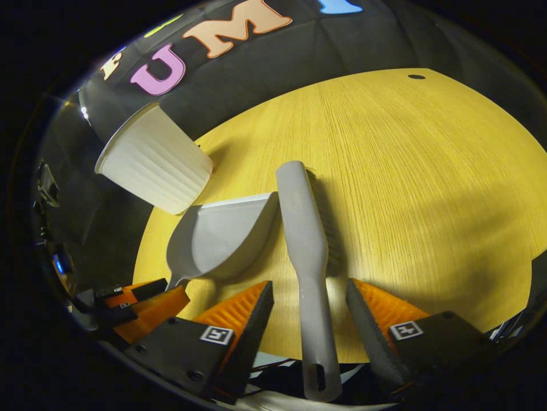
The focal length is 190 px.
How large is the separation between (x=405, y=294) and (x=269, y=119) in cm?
44.8

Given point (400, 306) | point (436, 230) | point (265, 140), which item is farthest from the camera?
point (265, 140)

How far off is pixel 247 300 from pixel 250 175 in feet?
0.754

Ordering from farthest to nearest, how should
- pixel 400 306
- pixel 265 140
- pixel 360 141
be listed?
pixel 265 140 > pixel 360 141 > pixel 400 306

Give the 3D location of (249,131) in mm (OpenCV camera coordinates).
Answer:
(-62, -203, 417)

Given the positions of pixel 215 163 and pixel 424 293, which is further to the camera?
pixel 215 163

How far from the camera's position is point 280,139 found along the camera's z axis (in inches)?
12.64

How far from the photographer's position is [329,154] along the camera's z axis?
9.40 inches

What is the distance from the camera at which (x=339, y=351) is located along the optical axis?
10.5 centimetres

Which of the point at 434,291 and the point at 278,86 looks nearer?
the point at 434,291

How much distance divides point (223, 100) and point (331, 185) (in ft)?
1.748

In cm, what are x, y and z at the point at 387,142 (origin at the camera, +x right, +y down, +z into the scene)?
(14.5, -9.9, 20.2)

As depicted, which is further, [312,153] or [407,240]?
[312,153]

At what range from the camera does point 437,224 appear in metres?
0.120

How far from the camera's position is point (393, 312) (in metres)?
0.071

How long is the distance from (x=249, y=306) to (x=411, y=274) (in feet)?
0.424

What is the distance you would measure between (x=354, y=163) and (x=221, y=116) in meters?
0.572

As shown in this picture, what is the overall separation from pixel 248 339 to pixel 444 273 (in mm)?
157

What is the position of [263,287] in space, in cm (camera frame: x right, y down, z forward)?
(-0.9, 6.8, 12.7)

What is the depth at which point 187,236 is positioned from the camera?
11.28 inches

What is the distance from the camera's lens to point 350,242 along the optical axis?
6.32 inches

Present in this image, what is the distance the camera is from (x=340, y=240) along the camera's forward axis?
0.550ft

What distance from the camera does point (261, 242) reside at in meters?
0.203
